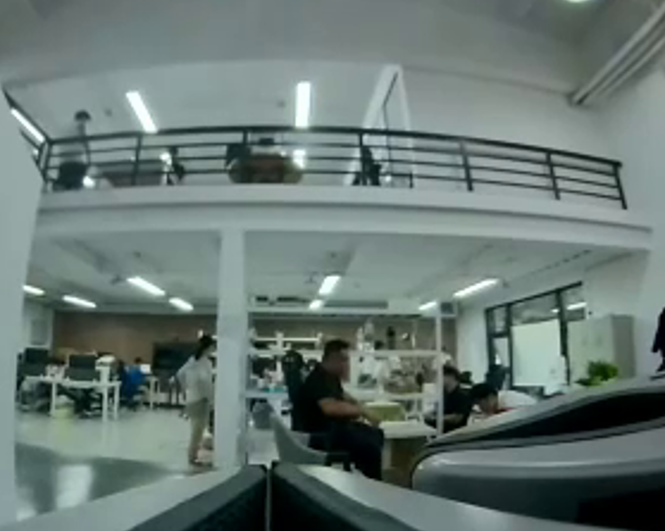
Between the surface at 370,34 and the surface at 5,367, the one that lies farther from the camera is the surface at 370,34.
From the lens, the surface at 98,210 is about 3.5 m away.
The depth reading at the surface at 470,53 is 5.2 m.
